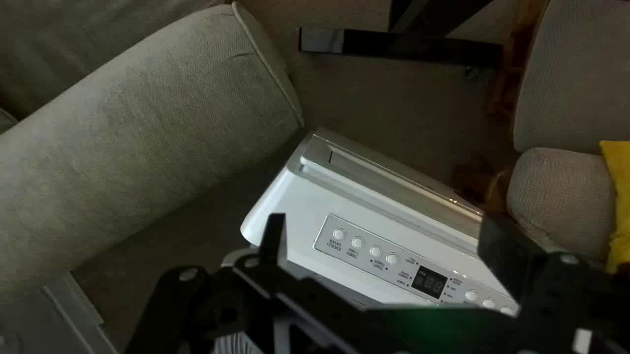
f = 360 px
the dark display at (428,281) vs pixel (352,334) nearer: Pixel (352,334).
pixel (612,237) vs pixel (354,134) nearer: Pixel (612,237).
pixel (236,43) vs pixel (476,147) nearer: Pixel (236,43).
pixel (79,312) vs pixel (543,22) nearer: Pixel (543,22).
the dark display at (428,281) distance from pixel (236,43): 564 mm.
